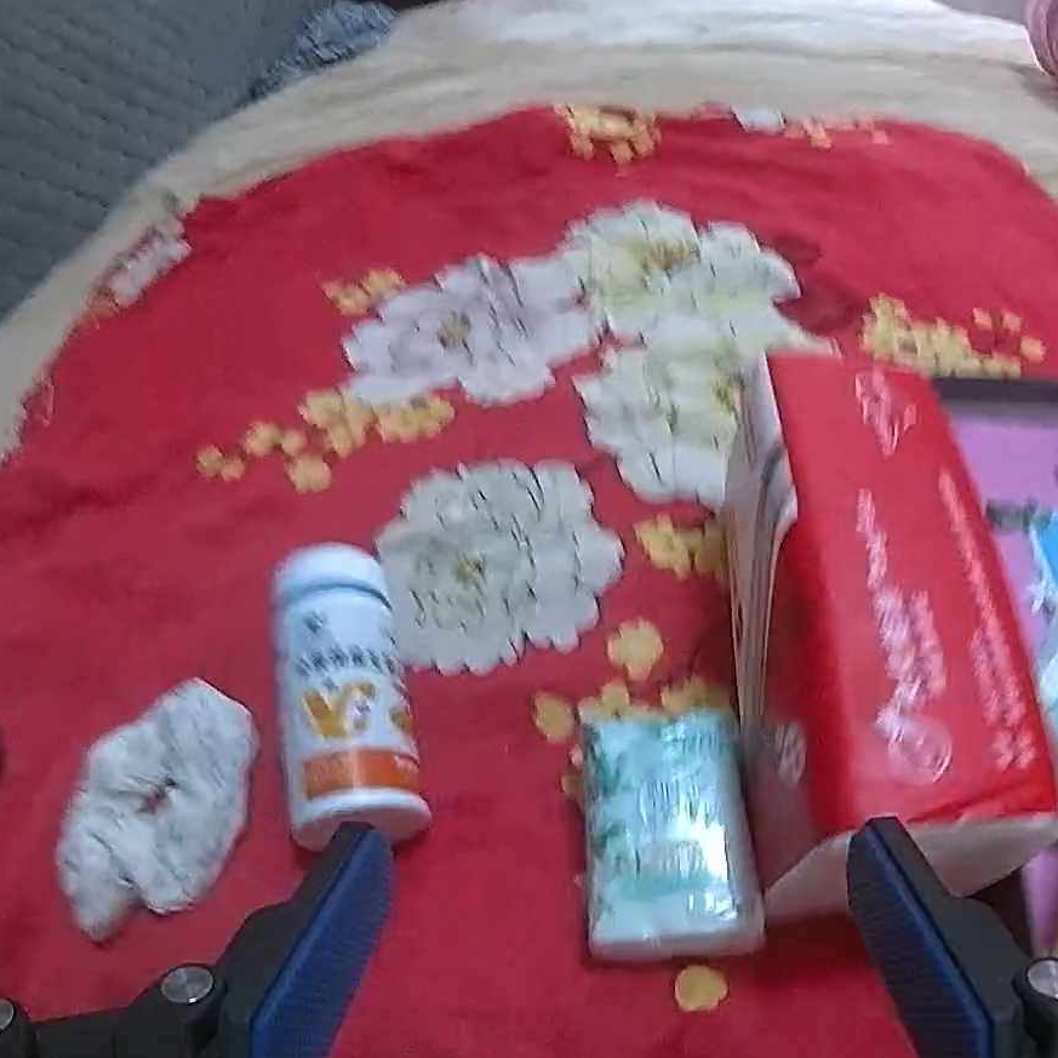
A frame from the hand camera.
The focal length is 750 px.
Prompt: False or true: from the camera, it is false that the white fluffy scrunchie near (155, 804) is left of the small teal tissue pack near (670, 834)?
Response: false

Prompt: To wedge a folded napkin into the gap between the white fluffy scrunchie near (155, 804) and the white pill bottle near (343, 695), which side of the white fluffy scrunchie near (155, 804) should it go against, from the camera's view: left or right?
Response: right

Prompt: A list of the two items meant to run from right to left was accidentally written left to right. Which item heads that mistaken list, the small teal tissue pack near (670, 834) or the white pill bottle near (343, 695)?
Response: the white pill bottle

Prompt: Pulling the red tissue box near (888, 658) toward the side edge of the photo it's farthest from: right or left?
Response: left

